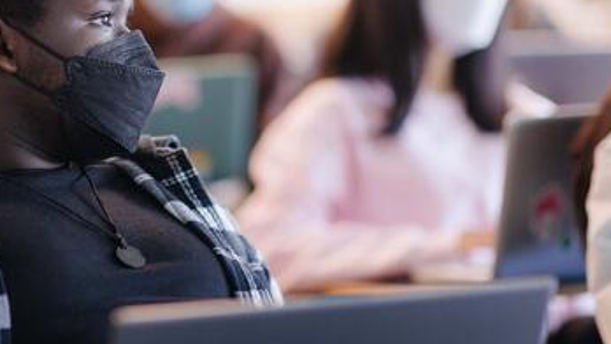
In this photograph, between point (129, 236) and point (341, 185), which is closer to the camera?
point (129, 236)

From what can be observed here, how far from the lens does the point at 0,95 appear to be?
2.84 metres

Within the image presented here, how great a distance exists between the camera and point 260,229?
200 inches

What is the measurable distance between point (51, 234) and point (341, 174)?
95.6 inches

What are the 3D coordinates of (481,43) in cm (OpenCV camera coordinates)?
(32, -24, 531)

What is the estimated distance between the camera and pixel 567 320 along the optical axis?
4640 millimetres

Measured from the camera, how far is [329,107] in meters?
5.20

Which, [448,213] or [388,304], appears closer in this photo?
[388,304]

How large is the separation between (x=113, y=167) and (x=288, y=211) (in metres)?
2.06

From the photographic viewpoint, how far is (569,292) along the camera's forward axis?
14.7 feet

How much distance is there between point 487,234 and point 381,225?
39 cm

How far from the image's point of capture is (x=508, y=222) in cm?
439

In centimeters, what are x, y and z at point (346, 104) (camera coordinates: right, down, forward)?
(7, -12, 520)

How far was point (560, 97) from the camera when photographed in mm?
6281

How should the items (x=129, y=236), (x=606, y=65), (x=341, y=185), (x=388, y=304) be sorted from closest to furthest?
(x=388, y=304), (x=129, y=236), (x=341, y=185), (x=606, y=65)

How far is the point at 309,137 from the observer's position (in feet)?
16.9

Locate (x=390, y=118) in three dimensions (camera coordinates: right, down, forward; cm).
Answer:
(15, -10, 518)

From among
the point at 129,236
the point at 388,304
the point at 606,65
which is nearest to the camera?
the point at 388,304

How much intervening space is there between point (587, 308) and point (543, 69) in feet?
5.27

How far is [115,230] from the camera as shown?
2.83m

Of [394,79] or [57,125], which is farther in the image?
[394,79]

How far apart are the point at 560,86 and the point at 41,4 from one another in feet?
11.7

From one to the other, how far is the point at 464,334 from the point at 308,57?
30.9ft
